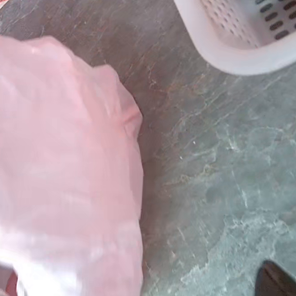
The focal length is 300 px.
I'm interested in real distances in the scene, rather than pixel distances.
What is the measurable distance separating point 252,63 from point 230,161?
4.66 inches

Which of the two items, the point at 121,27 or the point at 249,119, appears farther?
the point at 121,27

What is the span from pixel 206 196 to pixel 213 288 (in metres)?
0.069

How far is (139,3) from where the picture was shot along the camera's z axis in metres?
0.343

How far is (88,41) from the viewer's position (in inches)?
14.68

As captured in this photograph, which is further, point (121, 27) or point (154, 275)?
point (121, 27)

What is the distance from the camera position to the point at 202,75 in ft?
0.973

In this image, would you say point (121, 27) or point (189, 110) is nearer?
point (189, 110)

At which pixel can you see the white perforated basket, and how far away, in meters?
(294, 46), 0.162 meters

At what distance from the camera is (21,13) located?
1.468ft

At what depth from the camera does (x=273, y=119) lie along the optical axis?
0.264 meters

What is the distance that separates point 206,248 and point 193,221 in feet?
0.074

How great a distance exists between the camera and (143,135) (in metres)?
0.317

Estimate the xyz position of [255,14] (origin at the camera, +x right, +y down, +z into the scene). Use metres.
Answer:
(0.095, -0.114, 0.274)

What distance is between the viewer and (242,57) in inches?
6.84

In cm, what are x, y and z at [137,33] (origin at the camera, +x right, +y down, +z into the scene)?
(-1.3, -12.4, 33.8)

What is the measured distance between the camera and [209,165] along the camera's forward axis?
0.284 metres

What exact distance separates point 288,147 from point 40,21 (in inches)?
14.35
